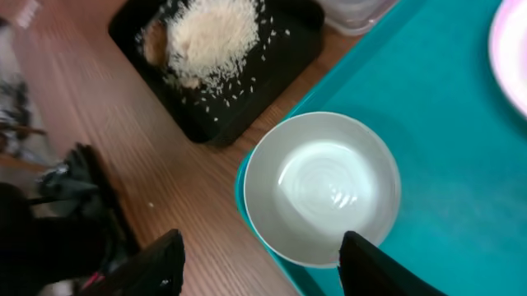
- left or right for the white bowl seen at (321, 189)
- right
- How far does the hand have to reach forward to get level with the white bowl seen at (321, 189)?
- 0.140 meters
